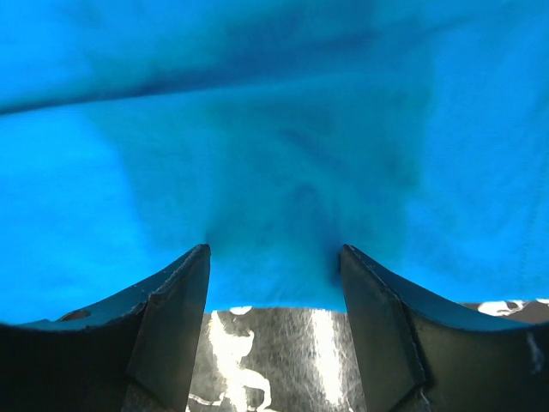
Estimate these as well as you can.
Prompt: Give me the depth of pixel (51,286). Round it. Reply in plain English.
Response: The distance from the camera to pixel (51,286) is 0.16 meters.

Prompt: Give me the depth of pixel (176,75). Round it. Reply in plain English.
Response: The distance from the camera to pixel (176,75) is 0.12 meters.

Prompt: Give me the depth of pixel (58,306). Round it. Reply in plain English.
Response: The distance from the camera to pixel (58,306) is 0.17 meters.

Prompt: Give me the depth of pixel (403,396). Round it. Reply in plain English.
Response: The distance from the camera to pixel (403,396) is 0.08 meters.

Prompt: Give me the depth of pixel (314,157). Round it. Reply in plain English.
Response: The distance from the camera to pixel (314,157) is 0.14 meters.

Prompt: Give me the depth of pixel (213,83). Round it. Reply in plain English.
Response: The distance from the camera to pixel (213,83) is 0.12 meters.

